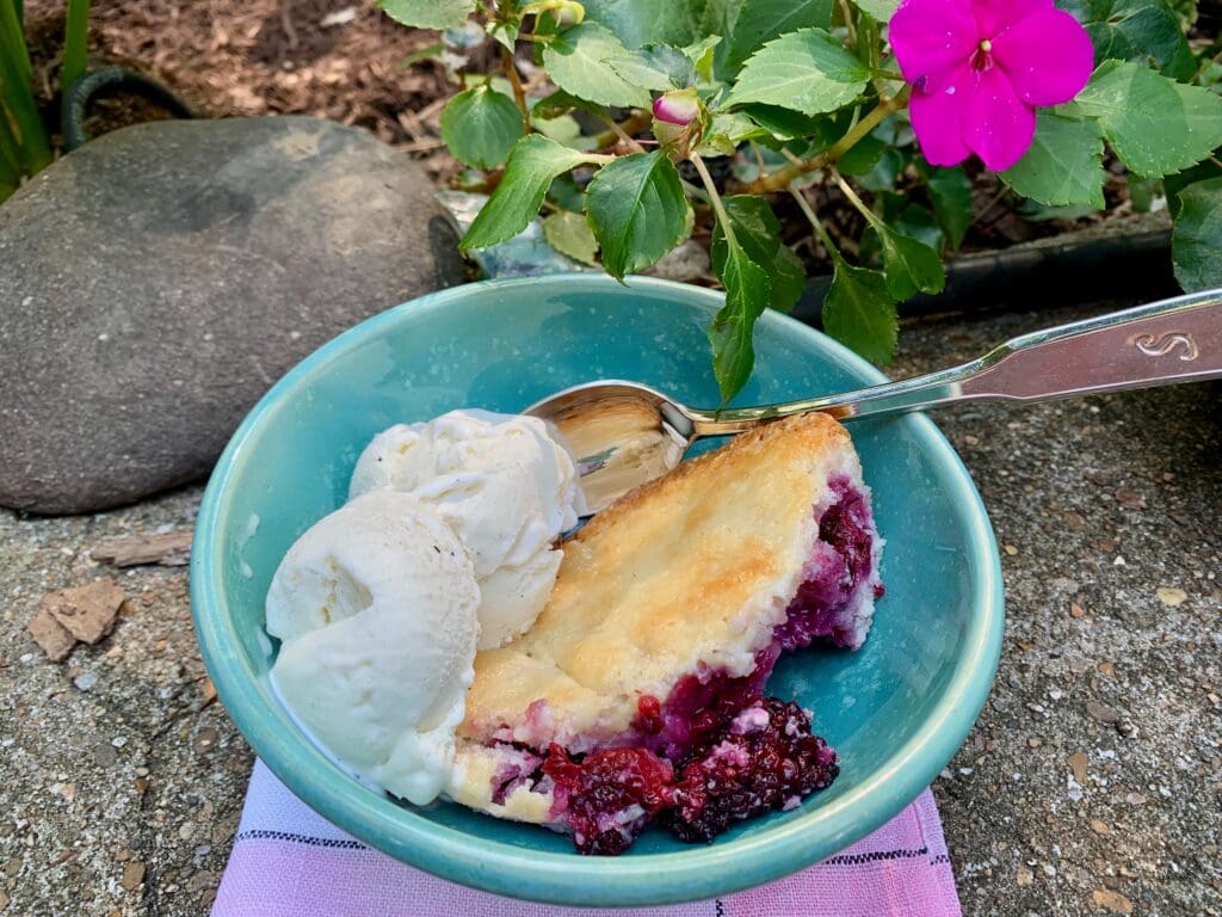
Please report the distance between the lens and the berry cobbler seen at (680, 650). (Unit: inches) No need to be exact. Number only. 12
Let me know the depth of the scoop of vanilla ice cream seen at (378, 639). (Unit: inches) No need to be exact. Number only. 11
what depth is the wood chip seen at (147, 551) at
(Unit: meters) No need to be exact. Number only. 0.38
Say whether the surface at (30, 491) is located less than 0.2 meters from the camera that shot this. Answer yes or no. no
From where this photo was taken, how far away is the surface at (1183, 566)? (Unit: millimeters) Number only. 371
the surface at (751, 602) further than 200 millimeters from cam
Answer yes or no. yes
